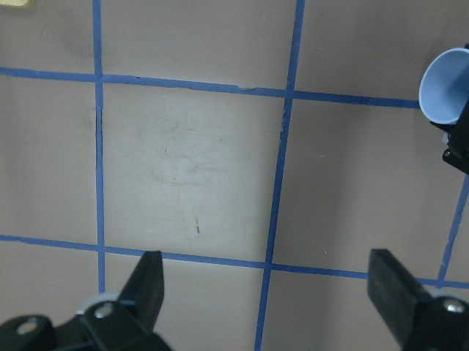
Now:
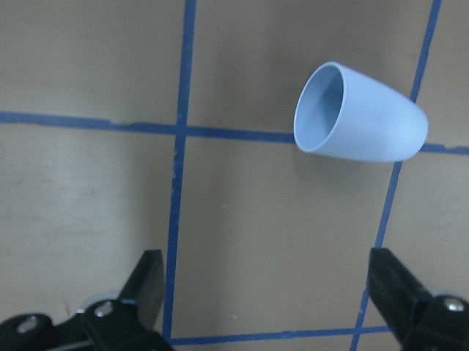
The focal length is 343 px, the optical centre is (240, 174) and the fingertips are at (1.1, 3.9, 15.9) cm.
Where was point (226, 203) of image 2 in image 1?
[323, 154]
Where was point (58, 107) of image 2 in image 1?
[202, 76]
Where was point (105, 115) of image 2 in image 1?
[234, 82]
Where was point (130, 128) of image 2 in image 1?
[252, 92]
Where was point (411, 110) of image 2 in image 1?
out of view
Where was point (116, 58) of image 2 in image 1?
[244, 40]
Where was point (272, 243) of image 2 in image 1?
[360, 191]
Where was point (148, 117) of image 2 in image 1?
[265, 84]
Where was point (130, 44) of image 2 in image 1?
[254, 30]
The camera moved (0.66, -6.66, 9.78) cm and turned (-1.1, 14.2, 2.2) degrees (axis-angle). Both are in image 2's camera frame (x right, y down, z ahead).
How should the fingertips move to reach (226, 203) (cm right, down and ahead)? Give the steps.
In image 1: (323, 154)
Lens distortion: small
Corrected for the turn = (323, 154) rotated by (1.1, -14.2, -2.2) degrees = (236, 147)
Parallax in y = 147 - 203 = -56 px
Pixels from centre = 147 - 174 = -27 px
Depth = (focal length * move down - pixels from centre * move ahead) / parallax = (343 * (-6.66) - (-27) * 9.78) / (-56) = (-2284.38 - (-264.06)) / (-56) = -2020.32 / (-56) = 36.1 cm
Right of the camera = (x - centre x) * depth / focal length = (226 - 240) * 36.1 / 343 = -1.5 cm
Down from the camera = (y - centre y) * depth / focal length = (203 - 174) * 36.1 / 343 = 3.1 cm
Offset = (right, down, depth) - fingertips = (-1.5, 3.1, 36.1) - (1.1, 3.9, 15.9) = (-2.6, -0.8, 20.2) cm
Between the fingers? no
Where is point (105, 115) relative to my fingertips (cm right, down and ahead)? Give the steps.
In image 1: (234, 82)
Lens distortion: small
Corrected for the turn = (234, 82) rotated by (1.1, -14.2, -2.2) degrees = (143, 73)
Parallax in y = 73 - 115 = -42 px
Pixels from centre = 73 - 174 = -101 px
Depth = (focal length * move down - pixels from centre * move ahead) / parallax = (343 * (-6.66) - (-101) * 9.78) / (-42) = (-2284.38 - (-987.78)) / (-42) = -1296.6 / (-42) = 30.9 cm
Right of the camera = (x - centre x) * depth / focal length = (105 - 240) * 30.9 / 343 = -12.2 cm
Down from the camera = (y - centre y) * depth / focal length = (115 - 174) * 30.9 / 343 = -5.3 cm
Offset = (right, down, depth) - fingertips = (-12.2, -5.3, 30.9) - (1.1, 3.9, 15.9) = (-13.3, -9.2, 15.0) cm
Between the fingers? no
